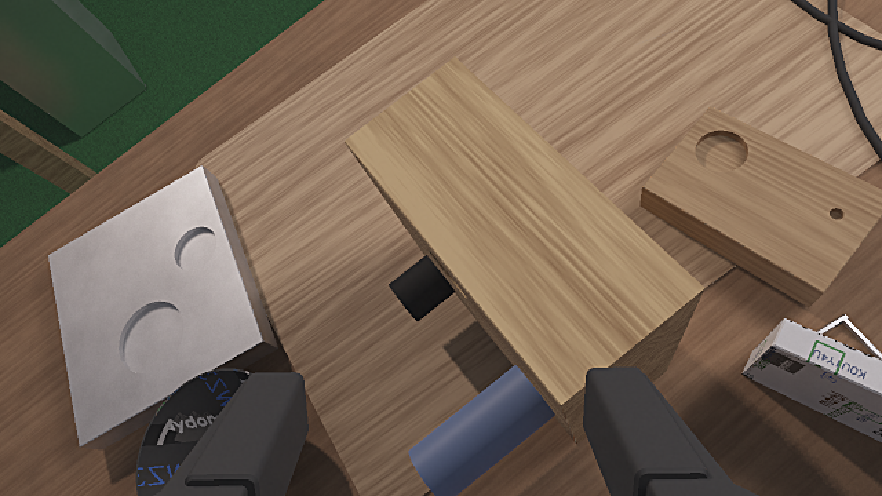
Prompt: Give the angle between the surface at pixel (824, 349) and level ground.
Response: 0 degrees

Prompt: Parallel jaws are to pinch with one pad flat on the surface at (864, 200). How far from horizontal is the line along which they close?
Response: 90 degrees

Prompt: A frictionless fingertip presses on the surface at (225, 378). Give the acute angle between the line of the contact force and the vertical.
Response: 59 degrees

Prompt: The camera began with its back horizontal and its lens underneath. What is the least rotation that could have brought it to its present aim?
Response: 27 degrees

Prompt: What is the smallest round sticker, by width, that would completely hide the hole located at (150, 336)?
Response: 2 inches

